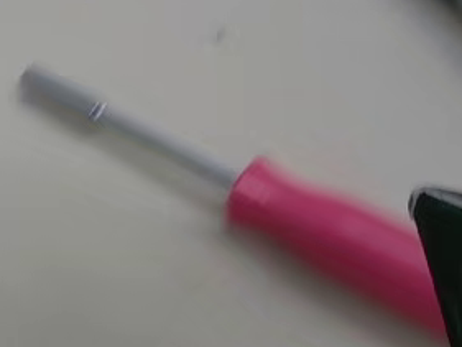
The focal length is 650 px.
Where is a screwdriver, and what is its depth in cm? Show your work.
Pixel: (364, 249)
Edge pixels: (227, 217), (258, 157)
Size in pixels = √((258 − 227)² + (217 − 157)²) = 68 px
Actual size ≈ 1.9 cm
Depth = focal length × actual size / size in pixels = 650 × 1.9 / 68 = 18.2 cm
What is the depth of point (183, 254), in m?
0.173
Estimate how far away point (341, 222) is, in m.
0.170
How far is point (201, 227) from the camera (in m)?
0.178
